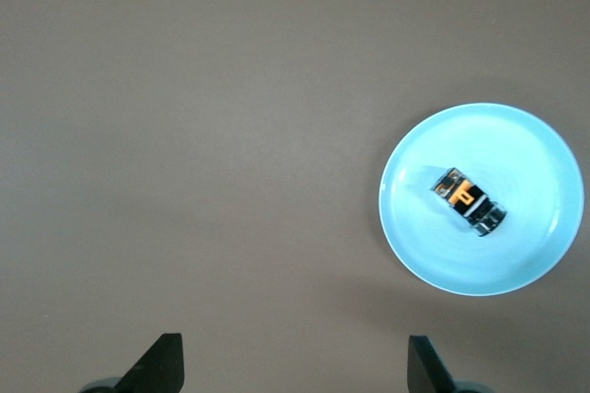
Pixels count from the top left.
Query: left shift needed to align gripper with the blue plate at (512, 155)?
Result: No
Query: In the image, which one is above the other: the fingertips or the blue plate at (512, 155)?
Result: The blue plate at (512, 155)
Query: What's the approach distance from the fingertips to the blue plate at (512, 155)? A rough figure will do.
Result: 22 cm
